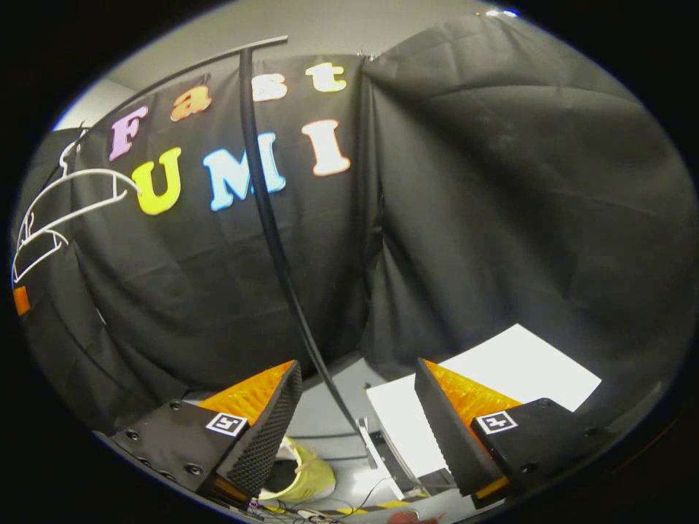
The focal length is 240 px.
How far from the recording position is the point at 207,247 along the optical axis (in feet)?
2.828

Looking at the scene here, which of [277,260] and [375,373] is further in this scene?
[375,373]

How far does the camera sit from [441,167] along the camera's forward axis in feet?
2.213

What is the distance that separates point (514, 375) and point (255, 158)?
2.369 ft

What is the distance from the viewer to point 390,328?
1.136m

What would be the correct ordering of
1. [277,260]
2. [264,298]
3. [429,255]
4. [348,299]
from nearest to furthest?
[277,260], [429,255], [264,298], [348,299]

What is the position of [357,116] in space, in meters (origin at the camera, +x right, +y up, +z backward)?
(0.031, 0.778, -0.898)

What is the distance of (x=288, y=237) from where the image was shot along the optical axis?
0.952 metres

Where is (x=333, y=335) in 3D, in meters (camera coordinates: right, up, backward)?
(-0.089, -0.438, -1.174)

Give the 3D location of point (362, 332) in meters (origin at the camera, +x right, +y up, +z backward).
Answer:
(0.076, -0.464, -1.284)

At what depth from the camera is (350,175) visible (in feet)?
3.157

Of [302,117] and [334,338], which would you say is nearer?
[302,117]

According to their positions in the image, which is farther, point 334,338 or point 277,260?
point 334,338

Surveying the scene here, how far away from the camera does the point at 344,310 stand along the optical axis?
1175 mm

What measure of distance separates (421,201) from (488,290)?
0.418m

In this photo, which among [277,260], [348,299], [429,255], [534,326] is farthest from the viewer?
[348,299]

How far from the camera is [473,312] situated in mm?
714

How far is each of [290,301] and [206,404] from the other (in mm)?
249

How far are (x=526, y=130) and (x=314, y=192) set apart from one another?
2.709 feet

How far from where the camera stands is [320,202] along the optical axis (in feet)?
3.125

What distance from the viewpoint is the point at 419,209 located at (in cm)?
80.1

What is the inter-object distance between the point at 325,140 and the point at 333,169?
0.167 metres

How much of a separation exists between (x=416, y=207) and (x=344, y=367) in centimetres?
103.9
